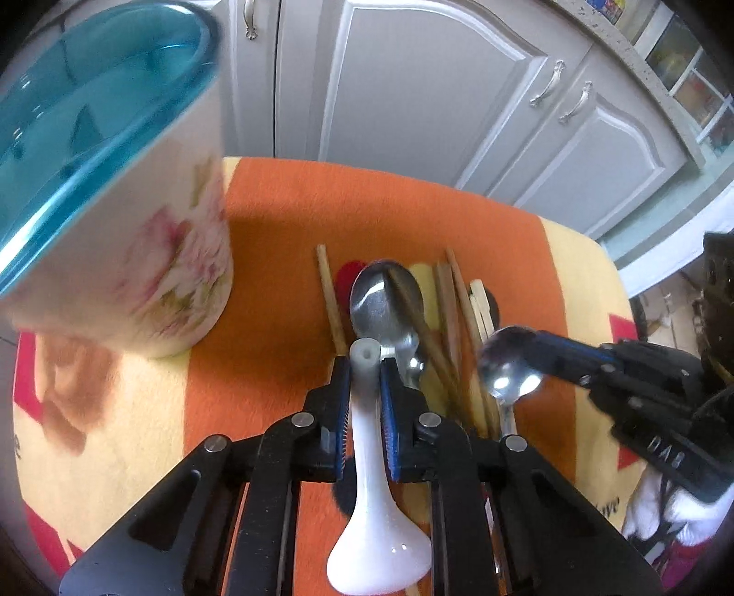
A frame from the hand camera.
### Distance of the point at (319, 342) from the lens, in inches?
5.6

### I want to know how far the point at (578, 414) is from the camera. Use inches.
6.2

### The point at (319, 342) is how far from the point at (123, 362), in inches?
4.6

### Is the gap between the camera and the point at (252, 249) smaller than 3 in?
no

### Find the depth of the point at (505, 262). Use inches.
7.5

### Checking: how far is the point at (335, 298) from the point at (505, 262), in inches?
5.1

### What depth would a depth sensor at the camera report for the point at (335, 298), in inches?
6.0

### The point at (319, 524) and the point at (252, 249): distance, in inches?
6.1

